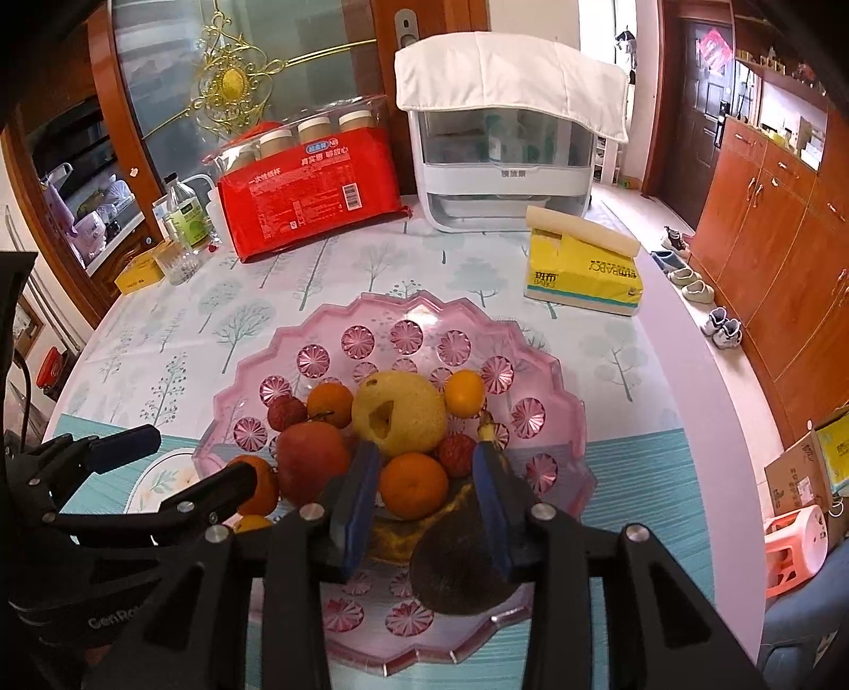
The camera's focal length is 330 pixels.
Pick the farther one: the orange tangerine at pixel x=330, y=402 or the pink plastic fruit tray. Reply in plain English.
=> Of the orange tangerine at pixel x=330, y=402 and the pink plastic fruit tray, the one farther from the camera is the orange tangerine.
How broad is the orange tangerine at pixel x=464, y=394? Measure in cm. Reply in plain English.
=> Measured across, the orange tangerine at pixel x=464, y=394 comes to 3.0 centimeters.
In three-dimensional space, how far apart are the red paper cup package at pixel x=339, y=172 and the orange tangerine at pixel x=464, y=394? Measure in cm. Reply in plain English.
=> The distance from the red paper cup package at pixel x=339, y=172 to the orange tangerine at pixel x=464, y=394 is 39.7 centimeters.
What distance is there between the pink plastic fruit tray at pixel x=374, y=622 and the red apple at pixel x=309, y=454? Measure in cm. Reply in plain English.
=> The 3D distance between the pink plastic fruit tray at pixel x=374, y=622 and the red apple at pixel x=309, y=454 comes to 11.4 centimeters.
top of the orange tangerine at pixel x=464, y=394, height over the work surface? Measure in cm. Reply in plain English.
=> The top of the orange tangerine at pixel x=464, y=394 is 5.0 centimeters above the work surface.
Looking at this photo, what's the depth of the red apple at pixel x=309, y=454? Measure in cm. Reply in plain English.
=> The picture puts the red apple at pixel x=309, y=454 at a depth of 19.3 centimeters.
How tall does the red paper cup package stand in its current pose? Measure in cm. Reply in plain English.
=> As it sits, the red paper cup package is 17.7 centimeters tall.
